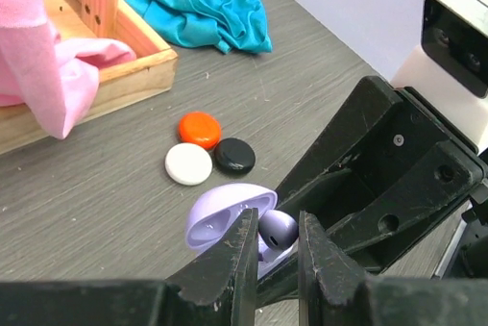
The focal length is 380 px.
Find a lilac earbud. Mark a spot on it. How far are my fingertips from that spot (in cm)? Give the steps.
Where the fingertips would meet: at (275, 219), depth ≈ 14.9 cm
Lilac earbud: at (279, 229), depth ≈ 13.8 cm
Forward = object depth - fingertip depth = 13.8 - 14.9 = -1.1 cm
Right of the fingertips ≈ 0.2 cm
Down from the fingertips ≈ 0.2 cm
Distance = √(forward² + right² + down²) = √((-1.1)² + 0.2² + 0.2²) = 1.1 cm
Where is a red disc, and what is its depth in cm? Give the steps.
Pixel: (199, 129)
Opposite edges: (179, 123), (221, 136)
Size in pixels = √((221 - 179)² + (136 - 123)²) = 44 px
True size ≈ 4.9 cm
Depth = focal length × true size / size in pixels = 380 × 4.9 / 44 = 42.3 cm
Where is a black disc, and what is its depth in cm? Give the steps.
Pixel: (234, 154)
Opposite edges: (215, 147), (253, 166)
Size in pixels = √((253 - 215)² + (166 - 147)²) = 42 px
True size ≈ 4.8 cm
Depth = focal length × true size / size in pixels = 380 × 4.8 / 42 = 43.4 cm
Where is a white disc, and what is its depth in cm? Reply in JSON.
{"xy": [188, 163], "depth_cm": 39.9}
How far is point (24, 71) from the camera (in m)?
0.222
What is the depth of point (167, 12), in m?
0.524
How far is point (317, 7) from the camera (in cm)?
77.3
